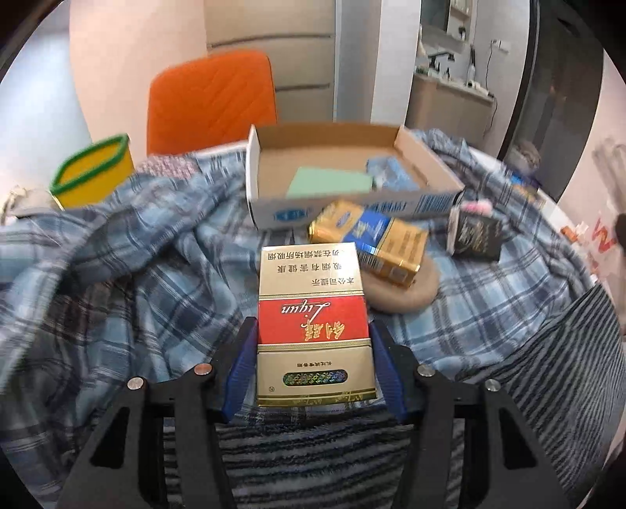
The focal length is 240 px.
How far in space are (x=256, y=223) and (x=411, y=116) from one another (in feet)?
4.763

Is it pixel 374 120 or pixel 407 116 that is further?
pixel 407 116

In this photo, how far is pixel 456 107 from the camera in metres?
1.086

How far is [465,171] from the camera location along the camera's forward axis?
29.8 cm

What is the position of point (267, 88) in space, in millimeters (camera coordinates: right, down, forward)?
(-103, -404, 451)

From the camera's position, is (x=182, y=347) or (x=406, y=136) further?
(x=406, y=136)

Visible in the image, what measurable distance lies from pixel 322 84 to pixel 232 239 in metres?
0.961

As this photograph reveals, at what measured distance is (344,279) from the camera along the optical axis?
0.408 feet

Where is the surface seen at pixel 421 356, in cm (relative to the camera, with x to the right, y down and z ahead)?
(8.1, 7.0, 15.5)

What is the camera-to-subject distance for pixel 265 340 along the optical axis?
10.9 centimetres

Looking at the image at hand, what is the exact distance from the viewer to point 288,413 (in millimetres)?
122

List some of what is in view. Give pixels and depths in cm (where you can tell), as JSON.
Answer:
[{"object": "blue plaid shirt", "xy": [129, 274]}, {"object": "grey striped cloth", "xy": [313, 462], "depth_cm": 8.8}, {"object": "open cardboard box", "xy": [258, 165]}]

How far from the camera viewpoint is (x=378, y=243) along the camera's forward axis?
172 millimetres

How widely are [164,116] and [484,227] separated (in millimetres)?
706

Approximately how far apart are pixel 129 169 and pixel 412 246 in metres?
0.362

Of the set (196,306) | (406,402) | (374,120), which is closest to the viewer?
(406,402)

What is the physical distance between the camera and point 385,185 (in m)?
0.260

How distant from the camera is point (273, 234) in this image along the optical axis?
233 millimetres
